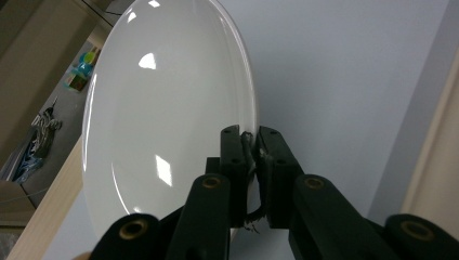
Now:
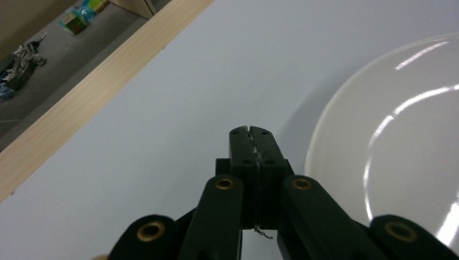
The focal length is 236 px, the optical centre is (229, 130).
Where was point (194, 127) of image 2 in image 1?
hidden
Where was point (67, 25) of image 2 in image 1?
[71, 85]
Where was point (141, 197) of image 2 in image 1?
out of view
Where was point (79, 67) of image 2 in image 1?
hidden
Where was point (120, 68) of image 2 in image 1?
hidden
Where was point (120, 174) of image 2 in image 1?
out of view
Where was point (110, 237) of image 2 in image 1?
out of view
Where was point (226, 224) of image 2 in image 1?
on the gripper
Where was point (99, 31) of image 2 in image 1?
hidden
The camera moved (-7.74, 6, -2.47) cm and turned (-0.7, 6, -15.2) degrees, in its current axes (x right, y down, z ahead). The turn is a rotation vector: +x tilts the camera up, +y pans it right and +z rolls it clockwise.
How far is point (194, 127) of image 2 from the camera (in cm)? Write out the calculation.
In image 1: hidden, so can't triangulate
Depth ≈ 19.4 cm
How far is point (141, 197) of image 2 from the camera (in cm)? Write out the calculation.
In image 1: out of view, so can't triangulate
Depth ≈ 17.7 cm
